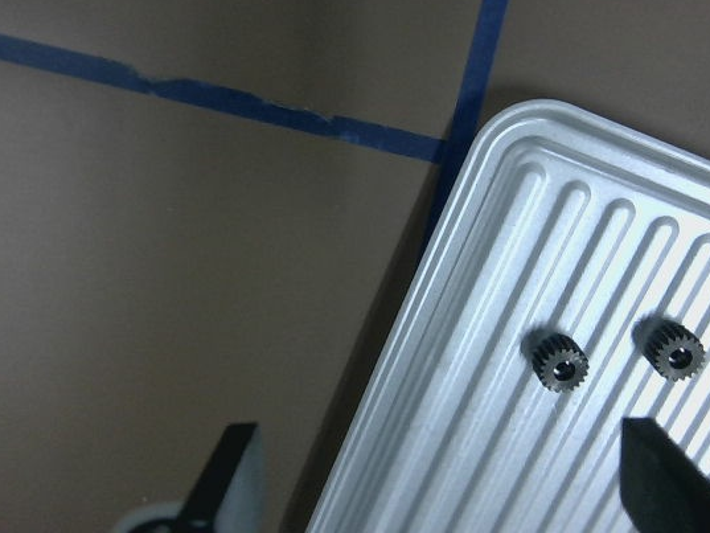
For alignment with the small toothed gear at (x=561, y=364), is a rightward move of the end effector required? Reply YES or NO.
YES
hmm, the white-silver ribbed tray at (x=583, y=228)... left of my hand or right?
The answer is right.
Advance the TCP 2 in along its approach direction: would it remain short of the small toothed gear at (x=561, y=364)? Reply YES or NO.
YES
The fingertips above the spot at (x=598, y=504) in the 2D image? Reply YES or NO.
YES.
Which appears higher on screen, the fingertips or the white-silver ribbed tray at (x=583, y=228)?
The white-silver ribbed tray at (x=583, y=228) is higher in the picture.
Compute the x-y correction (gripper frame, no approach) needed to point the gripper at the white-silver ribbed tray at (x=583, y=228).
Move 2.6 in right and 1.7 in up.
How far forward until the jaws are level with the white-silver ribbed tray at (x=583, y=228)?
3.8 in.
